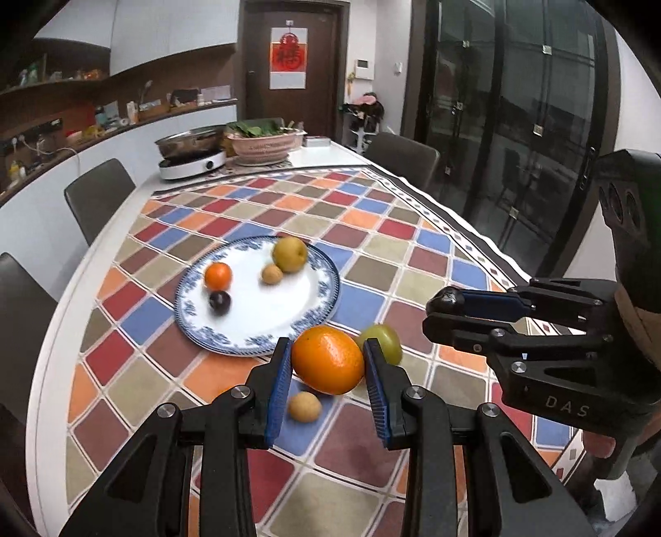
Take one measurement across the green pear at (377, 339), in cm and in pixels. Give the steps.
Real size ~ 4.2 cm
Opposite edges: (361, 332), (402, 351)
Apparent size = sqrt((402 - 361)**2 + (351 - 332)**2) = 45 px
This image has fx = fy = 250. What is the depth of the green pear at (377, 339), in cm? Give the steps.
Depth = focal length * real size / apparent size = 250 * 4.2 / 45 = 23.3 cm
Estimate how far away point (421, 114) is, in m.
1.561
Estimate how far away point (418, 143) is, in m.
0.744
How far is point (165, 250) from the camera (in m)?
0.391
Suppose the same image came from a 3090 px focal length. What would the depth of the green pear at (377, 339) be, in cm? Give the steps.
Depth = focal length * real size / apparent size = 3090 * 4.2 / 45 = 288.4 cm
